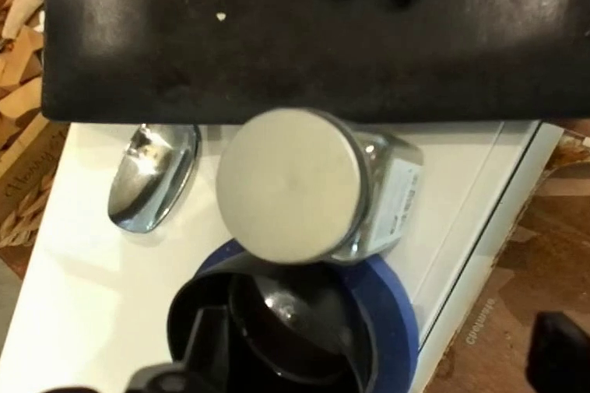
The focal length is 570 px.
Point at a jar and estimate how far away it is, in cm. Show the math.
Position in the image: (291, 187)
Endpoints: (297, 263), (333, 117)
Span in pixels = sqrt((333 - 297)^2 + (263 - 117)^2) = 150 px
True span ≈ 3.9 cm
Distance = focal length * true span / span in pixels = 570 * 3.9 / 150 = 14.8 cm
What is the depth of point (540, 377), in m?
0.153
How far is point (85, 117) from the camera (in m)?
0.249
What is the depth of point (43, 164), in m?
0.476
